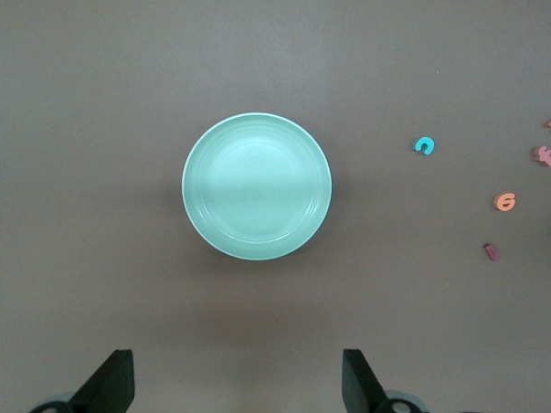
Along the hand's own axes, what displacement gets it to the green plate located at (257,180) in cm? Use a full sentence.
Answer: The arm brings its fingertips to the green plate by translating the gripper 0.4 centimeters to the right, 9.2 centimeters up and 33.0 centimeters forward.
